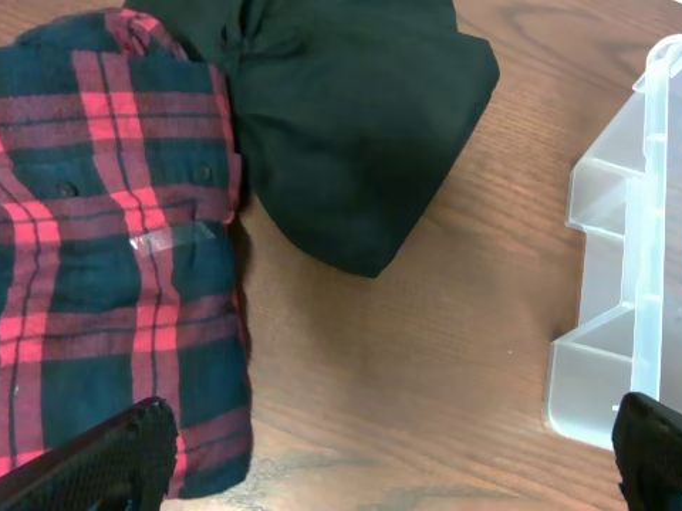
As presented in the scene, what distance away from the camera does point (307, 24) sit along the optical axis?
361 mm

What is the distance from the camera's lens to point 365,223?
339 mm

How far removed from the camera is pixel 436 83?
0.359 meters

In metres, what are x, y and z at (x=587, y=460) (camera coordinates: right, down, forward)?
(0.182, 0.152, 0.323)

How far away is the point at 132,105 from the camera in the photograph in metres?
0.290

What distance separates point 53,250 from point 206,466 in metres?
0.167

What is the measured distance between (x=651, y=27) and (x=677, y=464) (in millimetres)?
556

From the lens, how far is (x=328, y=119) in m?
0.336

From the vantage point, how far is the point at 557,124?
414 millimetres

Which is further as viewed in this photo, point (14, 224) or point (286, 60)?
point (286, 60)

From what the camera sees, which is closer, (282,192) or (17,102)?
(17,102)

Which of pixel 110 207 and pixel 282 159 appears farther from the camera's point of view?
pixel 282 159

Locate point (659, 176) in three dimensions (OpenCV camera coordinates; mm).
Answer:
(181, -45, 244)

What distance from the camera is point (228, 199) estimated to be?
31.7cm

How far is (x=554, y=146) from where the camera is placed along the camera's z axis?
1.332 ft

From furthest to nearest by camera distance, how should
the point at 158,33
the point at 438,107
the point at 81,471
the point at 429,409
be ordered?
the point at 438,107, the point at 429,409, the point at 158,33, the point at 81,471

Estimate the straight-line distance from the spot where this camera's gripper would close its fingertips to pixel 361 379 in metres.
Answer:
0.243

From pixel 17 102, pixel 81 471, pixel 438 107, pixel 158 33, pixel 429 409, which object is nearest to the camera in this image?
pixel 81 471

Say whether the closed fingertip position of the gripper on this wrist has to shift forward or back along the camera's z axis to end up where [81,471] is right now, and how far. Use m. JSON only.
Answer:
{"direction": "back", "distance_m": 0.023}

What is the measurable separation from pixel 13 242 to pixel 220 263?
13.1 cm

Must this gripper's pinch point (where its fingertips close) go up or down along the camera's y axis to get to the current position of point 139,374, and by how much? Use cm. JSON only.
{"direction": "down", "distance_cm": 3.5}

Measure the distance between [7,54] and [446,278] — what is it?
0.306 metres

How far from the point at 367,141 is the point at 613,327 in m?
0.215

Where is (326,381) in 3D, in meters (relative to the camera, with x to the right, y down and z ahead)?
(-0.010, 0.089, 0.330)

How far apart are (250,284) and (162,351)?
83 mm

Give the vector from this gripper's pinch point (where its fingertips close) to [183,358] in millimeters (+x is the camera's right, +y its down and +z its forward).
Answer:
(-101, 28, 190)

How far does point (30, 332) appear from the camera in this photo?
0.932 ft
